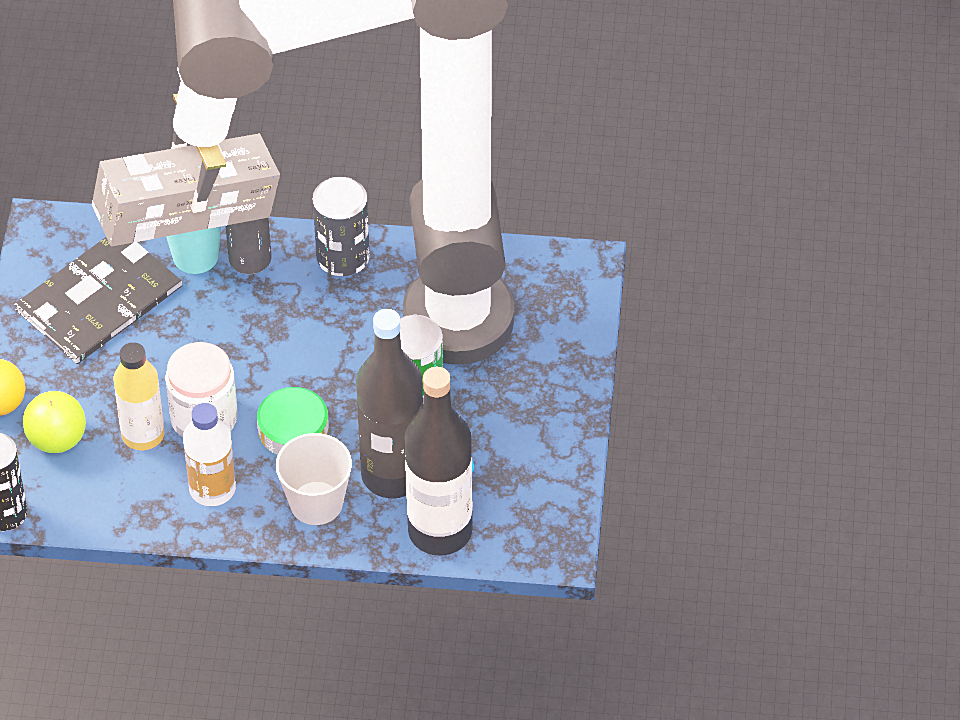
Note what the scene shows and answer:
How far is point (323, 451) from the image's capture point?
4.462 m

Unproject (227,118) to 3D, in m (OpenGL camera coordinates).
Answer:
(-0.284, 0.271, -4.261)

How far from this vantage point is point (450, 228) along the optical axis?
4435 millimetres

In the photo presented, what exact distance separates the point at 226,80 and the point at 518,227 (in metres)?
1.445

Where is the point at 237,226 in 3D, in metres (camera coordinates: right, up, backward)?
(-0.295, 0.162, -4.611)

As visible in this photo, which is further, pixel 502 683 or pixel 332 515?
pixel 502 683

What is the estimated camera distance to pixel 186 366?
14.685 ft

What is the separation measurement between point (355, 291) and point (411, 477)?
406 millimetres

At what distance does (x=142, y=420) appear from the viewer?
4484 mm

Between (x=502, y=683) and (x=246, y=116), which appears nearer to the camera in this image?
(x=502, y=683)

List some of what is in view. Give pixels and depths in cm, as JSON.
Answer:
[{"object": "box", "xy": [171, 186], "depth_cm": 433.4}, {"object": "can", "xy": [341, 226], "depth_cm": 460.2}]

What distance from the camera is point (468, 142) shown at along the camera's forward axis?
4.312 m

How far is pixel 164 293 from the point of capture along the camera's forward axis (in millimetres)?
4659

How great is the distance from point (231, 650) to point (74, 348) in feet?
2.233

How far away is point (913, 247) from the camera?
553.7cm

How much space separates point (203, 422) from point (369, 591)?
2.843 ft

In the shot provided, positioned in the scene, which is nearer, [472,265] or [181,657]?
[472,265]

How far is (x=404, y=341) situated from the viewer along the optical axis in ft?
14.681
